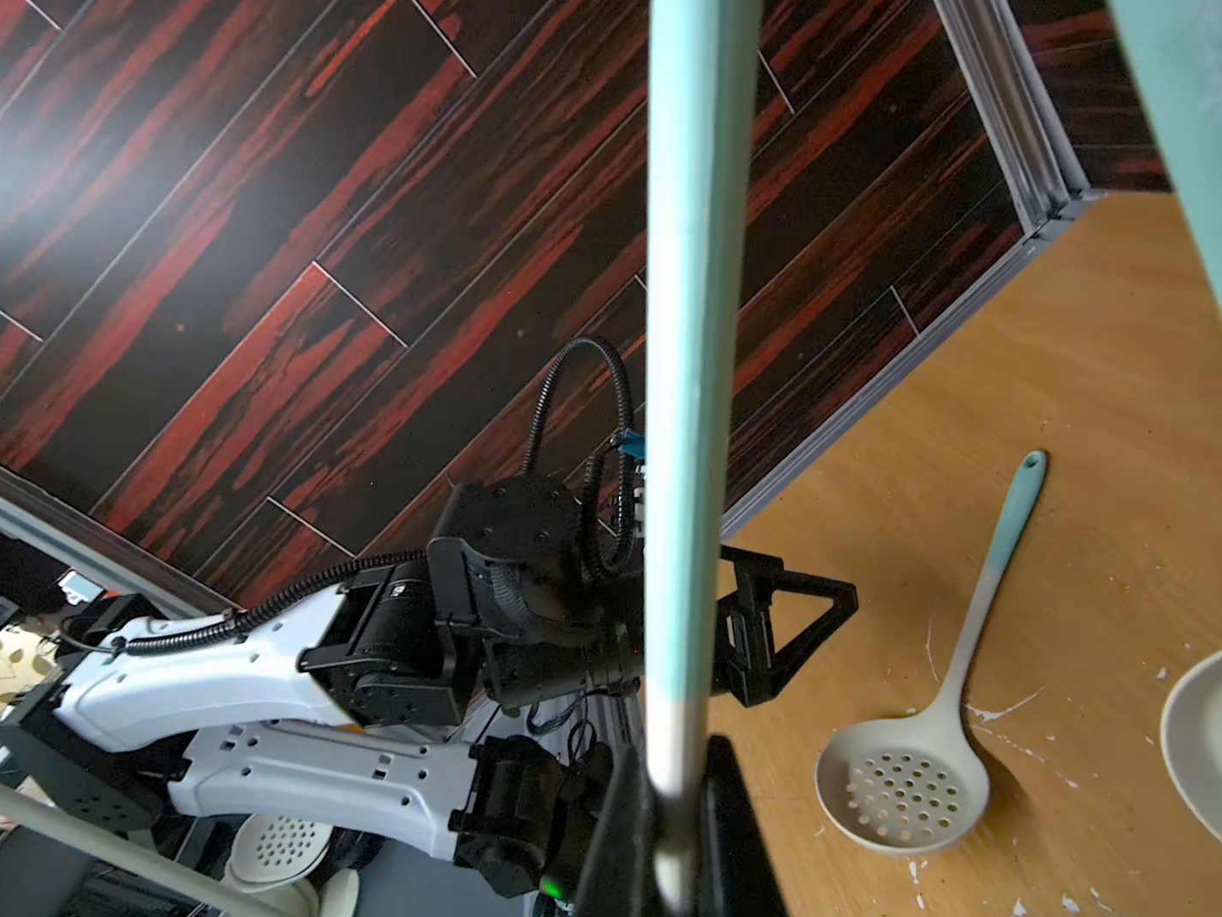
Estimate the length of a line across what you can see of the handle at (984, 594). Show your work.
Actual span ≈ 20.9 cm
Opposite edges: (943, 704), (1039, 450)
Apparent span = √((1039 - 943)² + (704 - 450)²) = 272 px
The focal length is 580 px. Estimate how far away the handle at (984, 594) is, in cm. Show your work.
Depth = focal length × actual span / apparent span = 580 × 20.9 / 272 = 44.6 cm
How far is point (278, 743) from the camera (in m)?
0.407
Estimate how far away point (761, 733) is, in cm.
49.0
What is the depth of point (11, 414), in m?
0.561
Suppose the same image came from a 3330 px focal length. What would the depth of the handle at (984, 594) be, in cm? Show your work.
Depth = focal length × actual span / apparent span = 3330 × 20.9 / 272 = 255.9 cm
